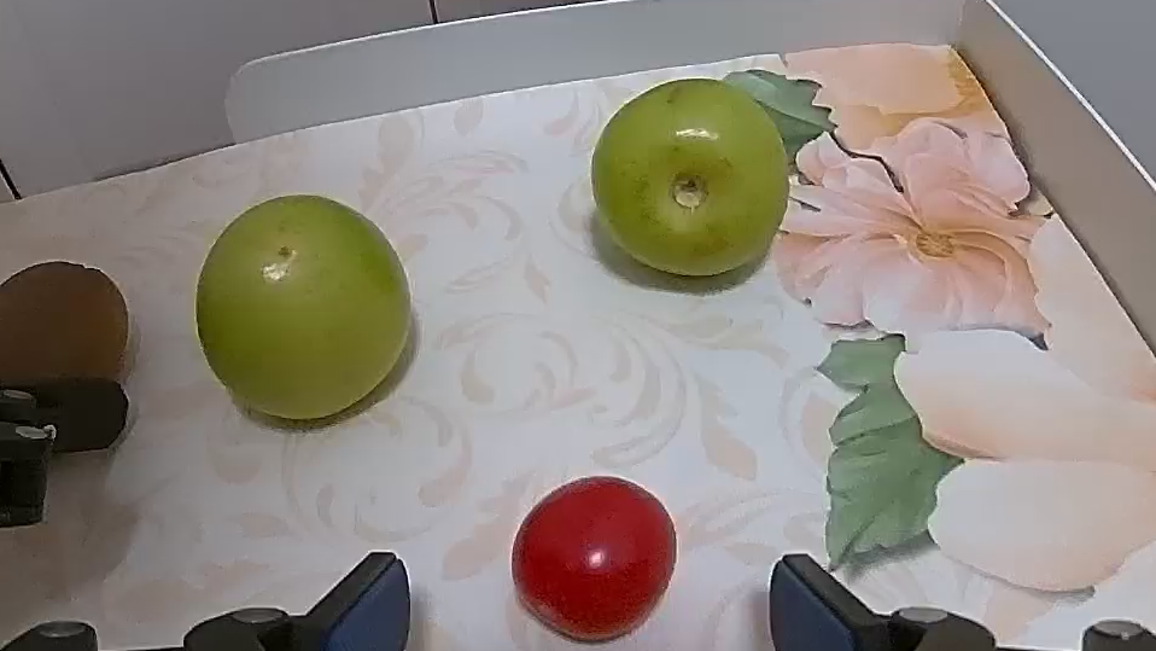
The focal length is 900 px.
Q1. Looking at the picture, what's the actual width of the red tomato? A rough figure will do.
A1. Best guess: 31 millimeters.

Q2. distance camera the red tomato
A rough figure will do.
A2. Looks like 168 millimeters.

